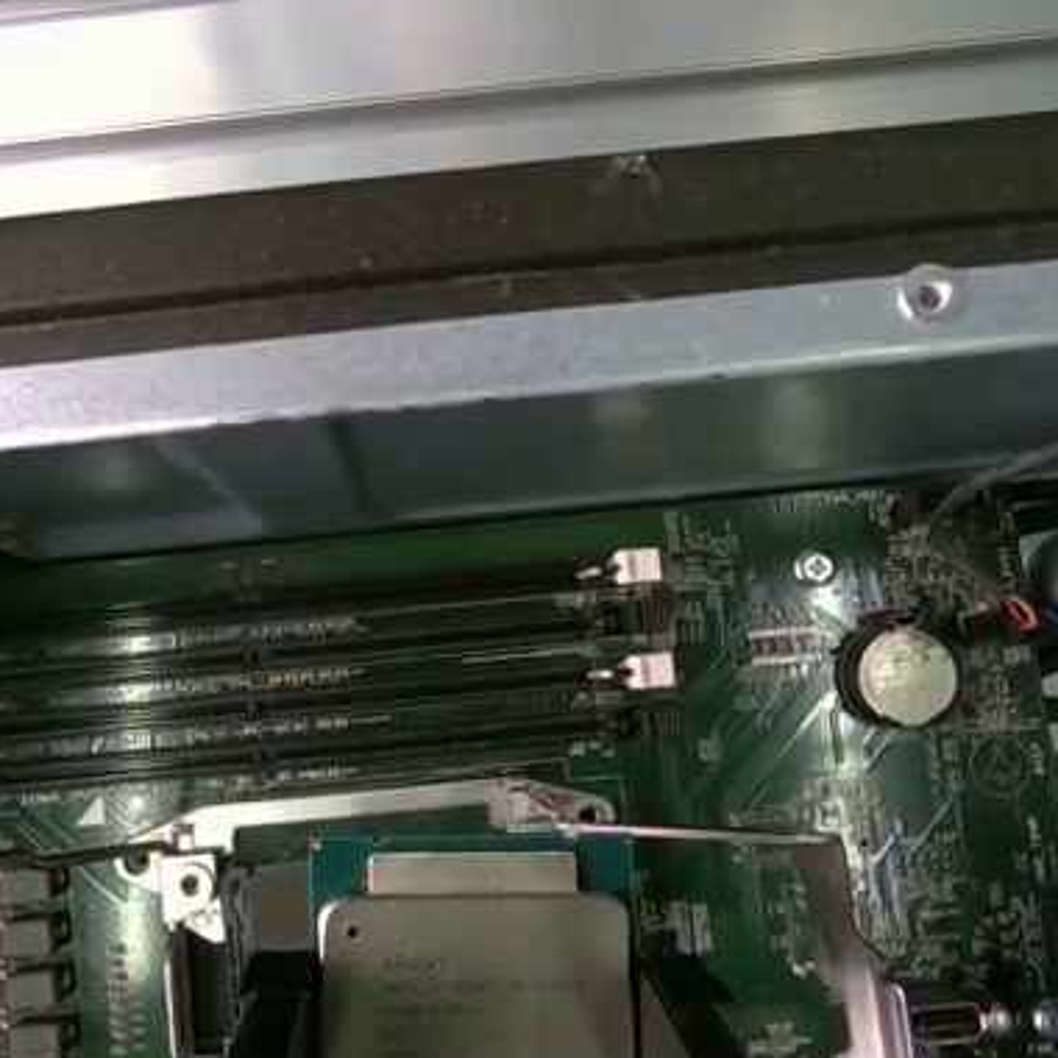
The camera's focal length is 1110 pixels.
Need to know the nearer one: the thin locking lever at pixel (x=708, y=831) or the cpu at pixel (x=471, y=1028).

The cpu.

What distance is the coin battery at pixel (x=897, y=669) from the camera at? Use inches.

8.8 in.

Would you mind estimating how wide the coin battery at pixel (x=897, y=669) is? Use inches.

0.9 in.

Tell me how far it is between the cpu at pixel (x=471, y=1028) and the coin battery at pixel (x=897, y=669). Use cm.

12.4 cm.

